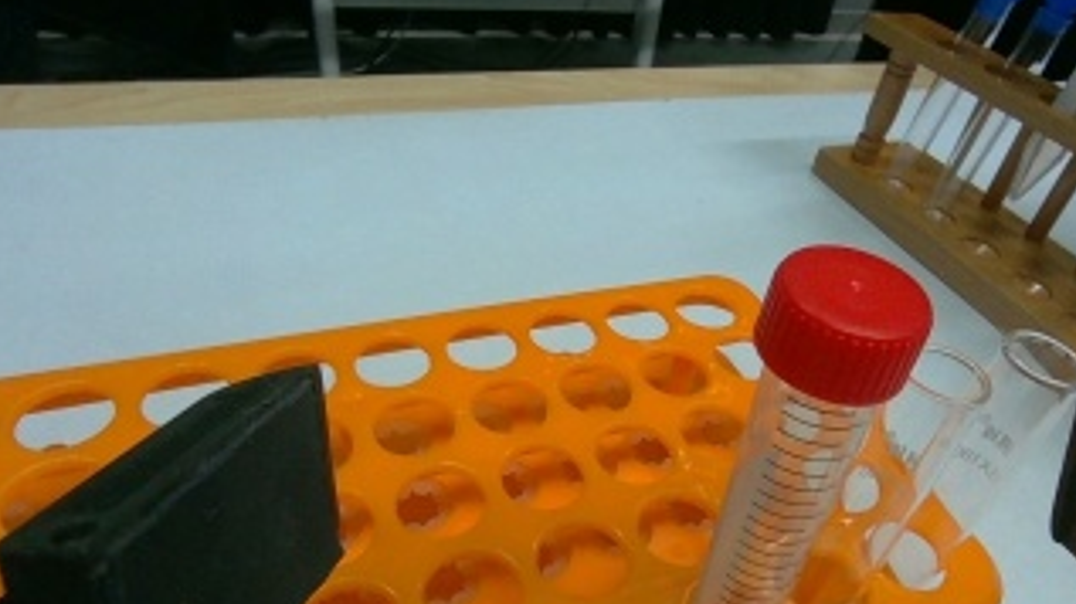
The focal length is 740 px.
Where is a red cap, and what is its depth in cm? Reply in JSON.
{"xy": [846, 313], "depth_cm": 8.7}
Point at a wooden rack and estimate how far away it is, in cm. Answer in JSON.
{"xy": [1040, 290], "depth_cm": 32.6}
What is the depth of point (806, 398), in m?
0.093
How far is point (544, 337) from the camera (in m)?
0.214
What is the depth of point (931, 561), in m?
0.159
